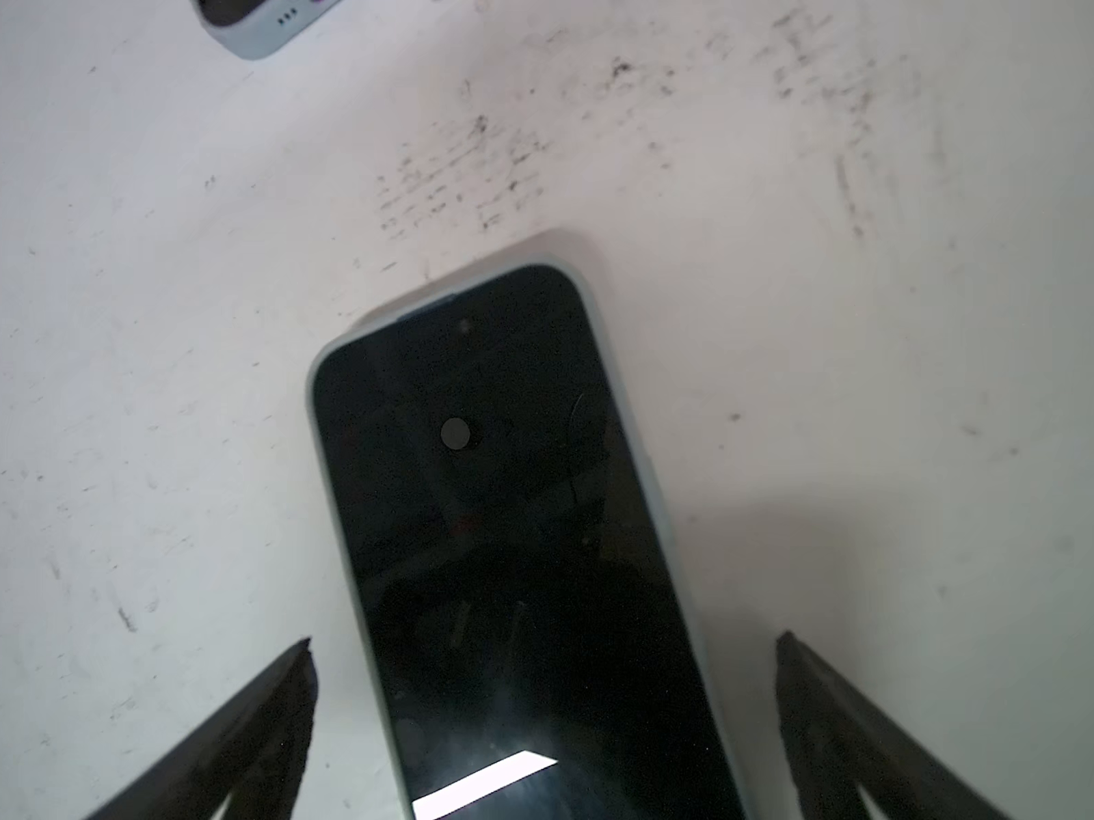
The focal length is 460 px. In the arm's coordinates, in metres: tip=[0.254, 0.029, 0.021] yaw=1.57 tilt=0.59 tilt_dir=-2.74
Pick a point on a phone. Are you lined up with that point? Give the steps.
Phone: pixel (546, 707)
Where the gripper would land: (555, 653)
Offset right in the picture: about -0.002 m
Offset up in the picture: about -0.011 m
Picture right, in the arm's axes = (cos(yaw), sin(yaw)) = (cos(1.57), sin(1.57)) = (0.001, 1.000)
Picture up, in the arm's axes = (-sin(yaw), cos(yaw)) = (-1.000, 0.001)
Move = offset right * picture right + offset up * picture up = -0.002 * (0.001, 1.000) + (-0.011) * (-1.000, 0.001) = (0.011, -0.002) m
New position = tip + move = (0.254, 0.029) + (0.011, -0.002) = (0.265, 0.027) m
Length of the move = sqrt(0.011^2 + (-0.002)^2) = 0.011 m
Lined up (within 0.02 m)? 0.011 < 0.02, so yes
